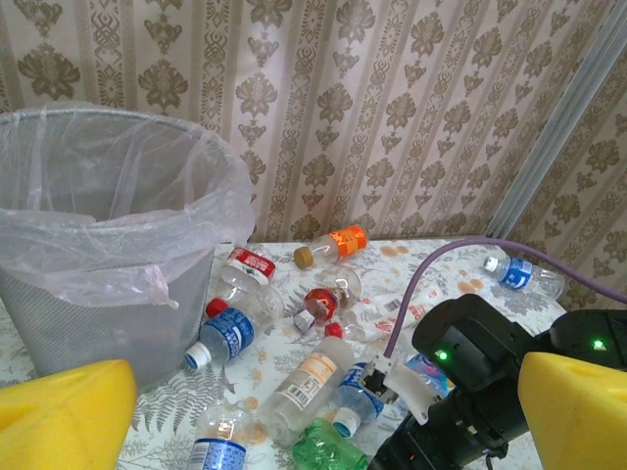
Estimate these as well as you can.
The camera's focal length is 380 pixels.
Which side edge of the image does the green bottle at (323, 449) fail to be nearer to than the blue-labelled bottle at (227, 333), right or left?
left
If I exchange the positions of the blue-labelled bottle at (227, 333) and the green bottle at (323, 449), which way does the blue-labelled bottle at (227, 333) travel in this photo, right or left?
right
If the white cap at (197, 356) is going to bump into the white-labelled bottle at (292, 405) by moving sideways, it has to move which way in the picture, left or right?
right
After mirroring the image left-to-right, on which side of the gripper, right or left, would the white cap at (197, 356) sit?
right
